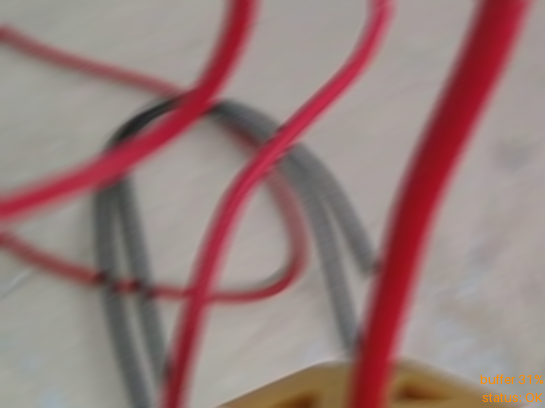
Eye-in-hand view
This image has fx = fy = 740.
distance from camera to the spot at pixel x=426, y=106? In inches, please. 12.0 in
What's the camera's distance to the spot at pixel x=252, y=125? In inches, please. 10.4 in
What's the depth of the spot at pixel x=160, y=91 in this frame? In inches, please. 9.9 in
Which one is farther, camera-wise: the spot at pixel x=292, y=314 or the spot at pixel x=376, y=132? the spot at pixel x=376, y=132
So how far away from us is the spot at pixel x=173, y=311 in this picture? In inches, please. 9.1 in
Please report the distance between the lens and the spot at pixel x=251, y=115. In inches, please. 10.3 in
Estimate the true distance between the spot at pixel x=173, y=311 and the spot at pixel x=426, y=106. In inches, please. 5.5 in
